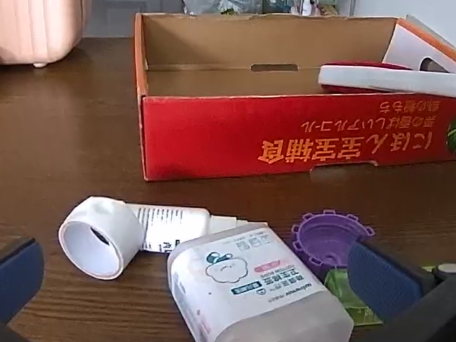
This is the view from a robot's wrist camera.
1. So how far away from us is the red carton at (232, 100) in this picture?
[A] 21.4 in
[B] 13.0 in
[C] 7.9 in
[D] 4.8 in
[B]
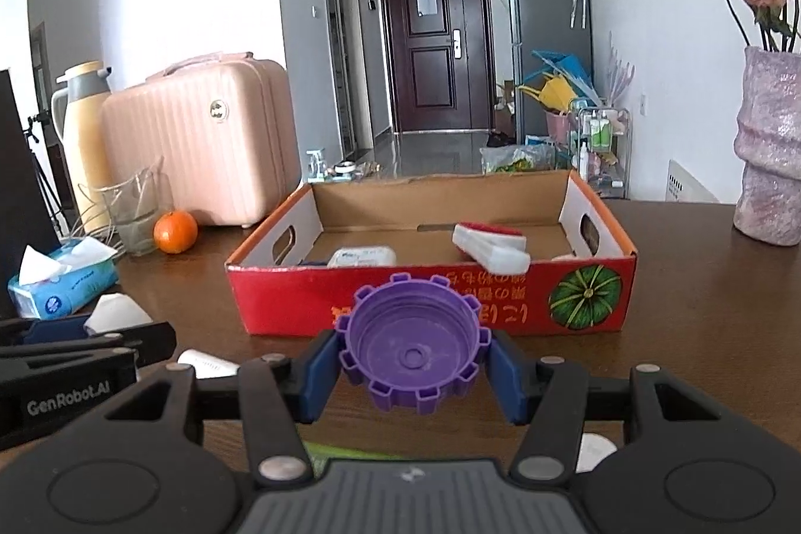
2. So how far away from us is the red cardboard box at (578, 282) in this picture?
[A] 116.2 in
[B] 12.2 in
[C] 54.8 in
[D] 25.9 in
[B]
